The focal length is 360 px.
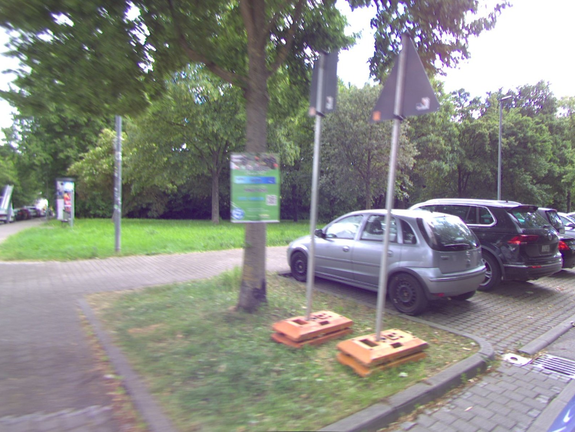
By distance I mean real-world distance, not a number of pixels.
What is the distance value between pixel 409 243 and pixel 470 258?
0.94 meters

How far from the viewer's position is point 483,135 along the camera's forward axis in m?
30.0

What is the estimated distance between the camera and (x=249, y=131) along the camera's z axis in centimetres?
450

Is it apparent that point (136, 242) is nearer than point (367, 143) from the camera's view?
Yes

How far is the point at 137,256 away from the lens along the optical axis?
8.55 meters

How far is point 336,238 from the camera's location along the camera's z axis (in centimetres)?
621

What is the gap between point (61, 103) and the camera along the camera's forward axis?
198 inches

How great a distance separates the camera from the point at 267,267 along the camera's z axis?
733cm

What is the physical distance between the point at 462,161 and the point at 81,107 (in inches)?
1235

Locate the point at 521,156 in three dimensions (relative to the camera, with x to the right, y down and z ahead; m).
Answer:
(20.88, -5.04, 30.73)

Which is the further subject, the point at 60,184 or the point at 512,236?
the point at 60,184

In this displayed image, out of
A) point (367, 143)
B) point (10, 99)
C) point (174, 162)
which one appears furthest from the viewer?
point (174, 162)

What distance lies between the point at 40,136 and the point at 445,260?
43.5m

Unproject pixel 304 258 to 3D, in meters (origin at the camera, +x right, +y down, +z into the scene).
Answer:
(0.35, 0.79, 6.96)

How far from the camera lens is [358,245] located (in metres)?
5.70

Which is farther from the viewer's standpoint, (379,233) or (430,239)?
(379,233)

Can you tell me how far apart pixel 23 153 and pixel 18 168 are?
1.91 meters

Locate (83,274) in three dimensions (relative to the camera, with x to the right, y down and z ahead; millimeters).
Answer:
(-3715, 1017, 6705)

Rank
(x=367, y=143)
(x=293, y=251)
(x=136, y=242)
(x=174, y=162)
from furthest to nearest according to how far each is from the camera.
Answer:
(x=174, y=162)
(x=367, y=143)
(x=136, y=242)
(x=293, y=251)

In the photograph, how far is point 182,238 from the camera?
438 inches

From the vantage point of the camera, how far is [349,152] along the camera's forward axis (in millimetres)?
21058

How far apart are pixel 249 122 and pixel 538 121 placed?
40.6 m

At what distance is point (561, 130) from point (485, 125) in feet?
39.7
